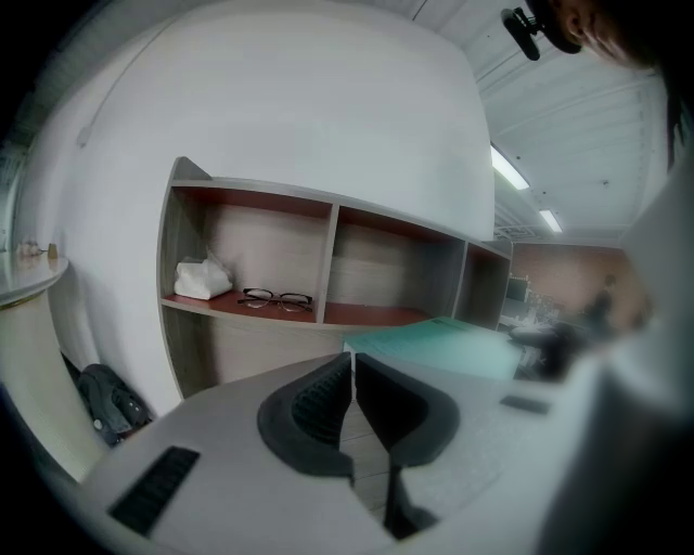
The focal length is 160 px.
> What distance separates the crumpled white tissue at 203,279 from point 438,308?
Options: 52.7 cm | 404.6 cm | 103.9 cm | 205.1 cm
52.7 cm
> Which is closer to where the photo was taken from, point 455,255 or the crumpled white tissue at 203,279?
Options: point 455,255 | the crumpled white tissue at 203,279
the crumpled white tissue at 203,279
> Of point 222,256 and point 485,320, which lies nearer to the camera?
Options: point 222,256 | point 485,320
point 222,256
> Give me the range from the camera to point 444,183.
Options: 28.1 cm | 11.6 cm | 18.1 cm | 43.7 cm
43.7 cm
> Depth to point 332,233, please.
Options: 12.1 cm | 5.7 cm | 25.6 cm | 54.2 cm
25.6 cm
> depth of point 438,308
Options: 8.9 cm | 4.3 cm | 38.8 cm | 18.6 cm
38.8 cm
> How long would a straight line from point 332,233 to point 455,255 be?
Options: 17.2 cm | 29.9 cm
29.9 cm
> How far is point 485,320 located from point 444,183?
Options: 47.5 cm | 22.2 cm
47.5 cm
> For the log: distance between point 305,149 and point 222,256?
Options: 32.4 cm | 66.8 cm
32.4 cm
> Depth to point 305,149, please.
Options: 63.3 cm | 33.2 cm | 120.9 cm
33.2 cm
